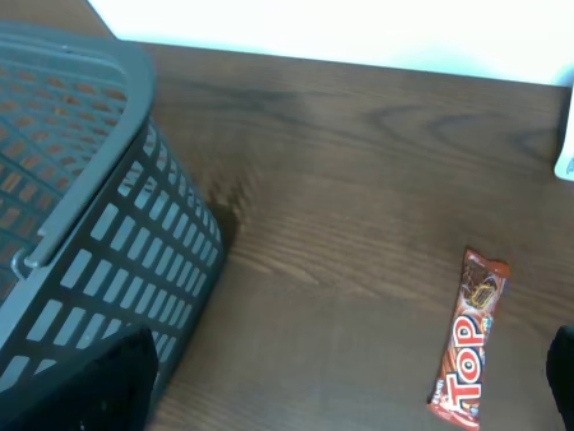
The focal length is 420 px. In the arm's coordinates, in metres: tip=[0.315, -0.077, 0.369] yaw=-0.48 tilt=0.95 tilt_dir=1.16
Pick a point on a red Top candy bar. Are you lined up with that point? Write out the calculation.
Red Top candy bar: at (486, 273)
Going straight down, the gripper lands at: (381, 406)
Gap right in the image ≈ 0.122 m
Gap up in the image ≈ 0.133 m
Image right, in the arm's axes = (cos(yaw), sin(yaw)) = (cos(-0.48), sin(-0.48)) = (0.887, -0.462)
Image up, in the arm's axes = (-sin(yaw), cos(yaw)) = (0.462, 0.887)
Move = gap right · image right + gap up · image up = 0.122 · (0.887, -0.462) + 0.133 · (0.462, 0.887) = (0.170, 0.062) m
New position = tip + move = (0.315, -0.077) + (0.170, 0.062) = (0.485, -0.015) m
Length of the move = √(0.170² + 0.062²) = 0.181 m
Lined up (within 0.02 m)? 0.181 ≥ 0.02, so no
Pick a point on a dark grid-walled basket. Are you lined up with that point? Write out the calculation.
Dark grid-walled basket: at (80, 254)
Going straight down, the gripper lands at: (381, 406)
Gap right in the image ≈ -0.195 m
Gap up in the image ≈ 0.084 m
Image right, in the arm's axes = (cos(yaw), sin(yaw)) = (cos(-0.48), sin(-0.48)) = (0.887, -0.462)
Image up, in the arm's axes = (-sin(yaw), cos(yaw)) = (0.462, 0.887)
Move = gap right · image right + gap up · image up = -0.195 · (0.887, -0.462) + 0.084 · (0.462, 0.887) = (-0.134, 0.165) m
New position = tip + move = (0.315, -0.077) + (-0.134, 0.165) = (0.181, 0.088) m
Length of the move = √((-0.134)² + 0.165²) = 0.213 m
Lined up (within 0.02 m)? 0.213 ≥ 0.02, so no
